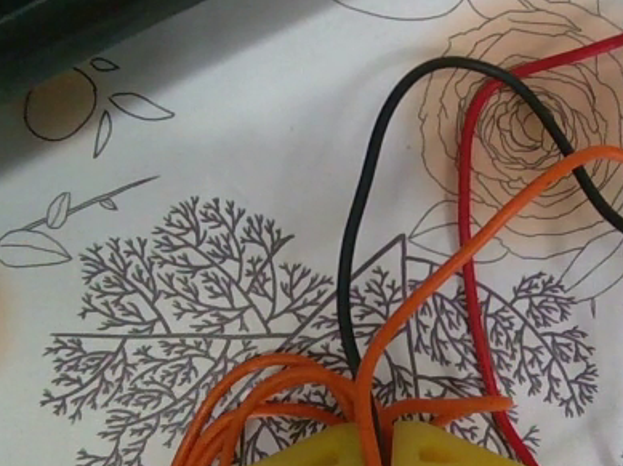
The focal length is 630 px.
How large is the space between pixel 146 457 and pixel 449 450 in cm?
4.8

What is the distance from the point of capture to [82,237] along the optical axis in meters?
0.103

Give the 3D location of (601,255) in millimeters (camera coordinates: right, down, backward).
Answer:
(47, 4, -97)

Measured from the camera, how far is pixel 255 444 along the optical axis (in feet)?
0.324

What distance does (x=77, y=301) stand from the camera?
102 mm

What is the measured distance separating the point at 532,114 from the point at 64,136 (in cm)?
7.6

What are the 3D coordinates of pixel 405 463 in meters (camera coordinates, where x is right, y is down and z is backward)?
(0.012, 0.029, -0.076)

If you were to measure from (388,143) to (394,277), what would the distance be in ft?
0.071

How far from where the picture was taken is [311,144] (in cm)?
10.1

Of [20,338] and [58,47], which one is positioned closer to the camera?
[58,47]

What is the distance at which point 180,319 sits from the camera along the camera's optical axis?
101 mm

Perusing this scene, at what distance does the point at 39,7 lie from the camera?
0.068 metres

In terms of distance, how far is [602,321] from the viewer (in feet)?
0.316

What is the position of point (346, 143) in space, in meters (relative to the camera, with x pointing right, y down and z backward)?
(0.006, -0.015, -0.101)

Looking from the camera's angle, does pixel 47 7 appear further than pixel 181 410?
No

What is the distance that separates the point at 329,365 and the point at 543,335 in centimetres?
3.5

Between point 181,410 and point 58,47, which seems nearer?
point 58,47

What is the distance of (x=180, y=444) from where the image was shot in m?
0.099

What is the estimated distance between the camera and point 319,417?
97 millimetres

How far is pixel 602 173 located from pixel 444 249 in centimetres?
2.9
